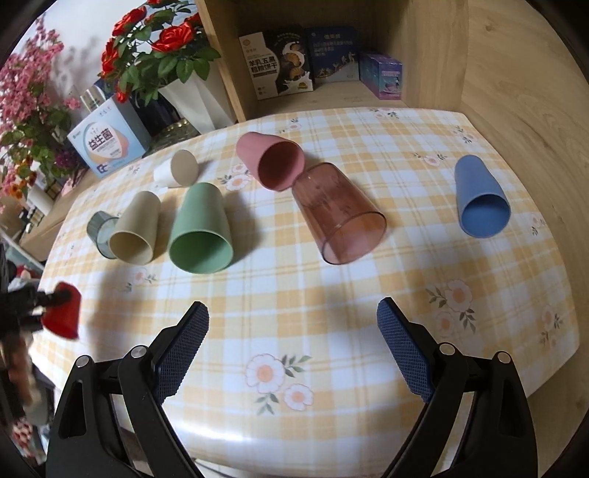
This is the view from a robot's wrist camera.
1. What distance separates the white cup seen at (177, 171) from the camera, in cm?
32.7 centimeters.
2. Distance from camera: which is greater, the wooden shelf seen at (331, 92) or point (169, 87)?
The wooden shelf seen at (331, 92).
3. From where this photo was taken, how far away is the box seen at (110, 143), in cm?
50.5 centimeters.
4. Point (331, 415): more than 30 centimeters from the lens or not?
No.
